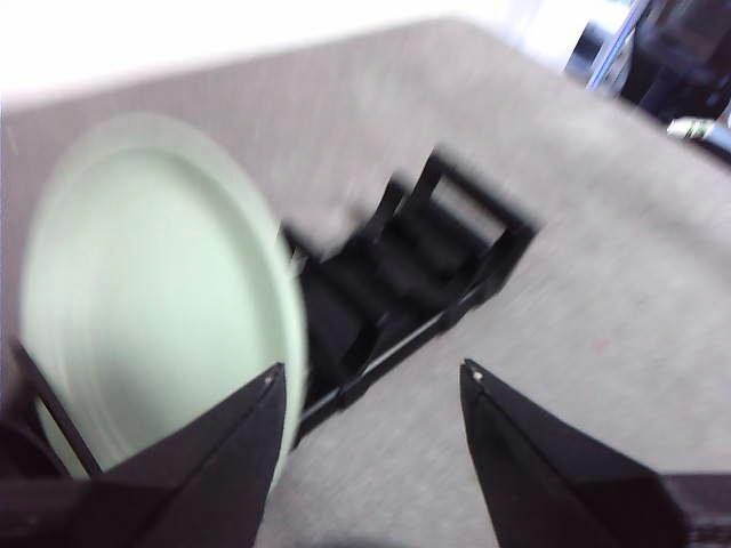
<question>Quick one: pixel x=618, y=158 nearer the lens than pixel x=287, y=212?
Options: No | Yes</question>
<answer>No</answer>
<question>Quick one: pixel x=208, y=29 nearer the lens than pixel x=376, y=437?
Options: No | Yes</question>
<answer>No</answer>
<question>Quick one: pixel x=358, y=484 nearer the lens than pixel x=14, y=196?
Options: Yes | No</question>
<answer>Yes</answer>
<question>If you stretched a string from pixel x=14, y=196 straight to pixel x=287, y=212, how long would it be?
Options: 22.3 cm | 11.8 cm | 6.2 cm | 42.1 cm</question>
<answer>22.3 cm</answer>
